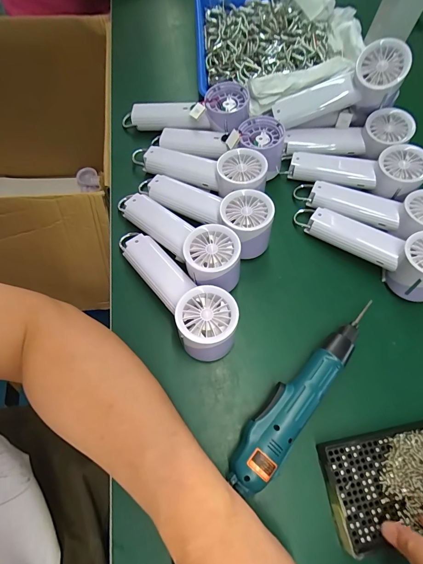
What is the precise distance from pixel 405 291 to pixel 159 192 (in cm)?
33.0

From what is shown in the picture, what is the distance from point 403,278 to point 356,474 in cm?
21.6

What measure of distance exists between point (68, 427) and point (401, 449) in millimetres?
316

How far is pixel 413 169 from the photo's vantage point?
391 millimetres

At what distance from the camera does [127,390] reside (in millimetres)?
269

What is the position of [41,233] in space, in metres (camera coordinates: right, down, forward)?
(-0.259, -0.074, 0.465)

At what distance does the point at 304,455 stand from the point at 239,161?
1.142 feet

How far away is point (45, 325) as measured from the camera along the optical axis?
288 mm

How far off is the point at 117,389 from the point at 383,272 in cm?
34.6

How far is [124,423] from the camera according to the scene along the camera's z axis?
0.831 ft

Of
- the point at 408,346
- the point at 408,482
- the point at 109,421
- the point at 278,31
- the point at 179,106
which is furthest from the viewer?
the point at 278,31

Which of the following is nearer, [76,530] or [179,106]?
[76,530]

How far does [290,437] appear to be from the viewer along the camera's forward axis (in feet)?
0.961

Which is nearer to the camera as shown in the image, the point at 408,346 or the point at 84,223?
the point at 408,346

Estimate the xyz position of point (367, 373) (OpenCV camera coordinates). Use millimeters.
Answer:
(178, 105, 348)

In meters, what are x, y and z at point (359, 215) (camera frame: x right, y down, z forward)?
(0.195, -0.088, 0.403)

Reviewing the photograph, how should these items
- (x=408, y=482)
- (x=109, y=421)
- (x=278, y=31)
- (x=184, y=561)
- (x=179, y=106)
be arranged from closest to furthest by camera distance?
(x=184, y=561)
(x=109, y=421)
(x=408, y=482)
(x=179, y=106)
(x=278, y=31)

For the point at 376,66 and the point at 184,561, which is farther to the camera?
the point at 376,66

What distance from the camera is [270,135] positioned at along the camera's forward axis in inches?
16.20

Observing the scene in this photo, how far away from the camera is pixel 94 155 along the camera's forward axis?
95.6cm

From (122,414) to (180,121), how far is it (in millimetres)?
396

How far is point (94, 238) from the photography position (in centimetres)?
47.4

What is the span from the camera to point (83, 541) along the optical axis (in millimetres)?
376
